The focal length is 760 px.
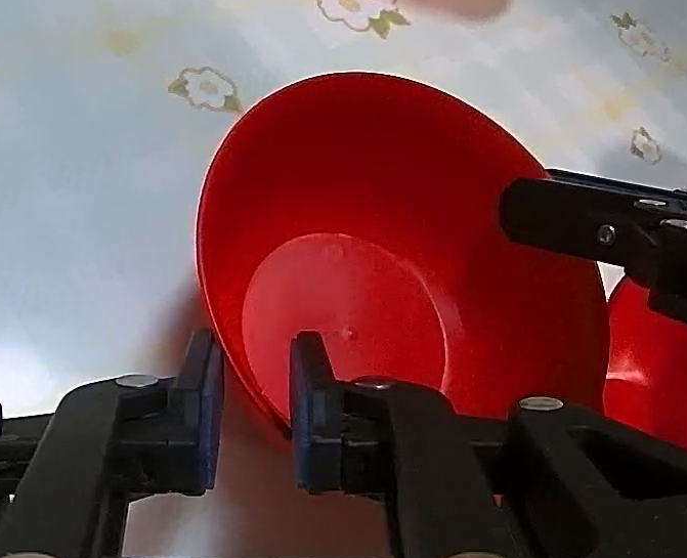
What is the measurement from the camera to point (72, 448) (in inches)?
3.24

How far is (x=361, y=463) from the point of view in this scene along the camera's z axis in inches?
3.98

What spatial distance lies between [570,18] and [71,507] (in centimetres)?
37.1

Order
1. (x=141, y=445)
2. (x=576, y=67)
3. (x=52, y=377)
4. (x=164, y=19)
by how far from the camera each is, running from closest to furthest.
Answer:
1. (x=141, y=445)
2. (x=52, y=377)
3. (x=164, y=19)
4. (x=576, y=67)

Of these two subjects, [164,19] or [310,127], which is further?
[164,19]

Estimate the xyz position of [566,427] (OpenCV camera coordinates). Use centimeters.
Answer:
(2.7, 1.9, 9.0)

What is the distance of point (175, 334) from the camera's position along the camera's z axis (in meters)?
0.203

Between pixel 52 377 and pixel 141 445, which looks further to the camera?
pixel 52 377

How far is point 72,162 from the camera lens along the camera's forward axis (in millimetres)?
212

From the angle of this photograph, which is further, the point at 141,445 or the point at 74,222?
the point at 74,222

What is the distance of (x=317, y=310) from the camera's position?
0.197 m

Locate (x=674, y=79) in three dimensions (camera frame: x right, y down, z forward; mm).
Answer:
(188, -104, 393)

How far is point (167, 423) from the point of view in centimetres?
10.1

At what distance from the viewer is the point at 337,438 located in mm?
101

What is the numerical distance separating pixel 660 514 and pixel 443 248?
142 millimetres

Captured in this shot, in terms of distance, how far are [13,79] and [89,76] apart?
0.98 inches

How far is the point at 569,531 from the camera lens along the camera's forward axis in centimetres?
7.6

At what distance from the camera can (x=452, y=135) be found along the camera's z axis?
203 mm

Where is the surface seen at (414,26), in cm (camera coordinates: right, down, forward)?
(3.1, -10.6, 31.3)

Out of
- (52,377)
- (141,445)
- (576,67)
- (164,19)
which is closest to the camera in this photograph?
(141,445)

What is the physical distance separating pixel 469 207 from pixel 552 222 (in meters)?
0.029

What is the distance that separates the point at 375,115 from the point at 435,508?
13.9 centimetres
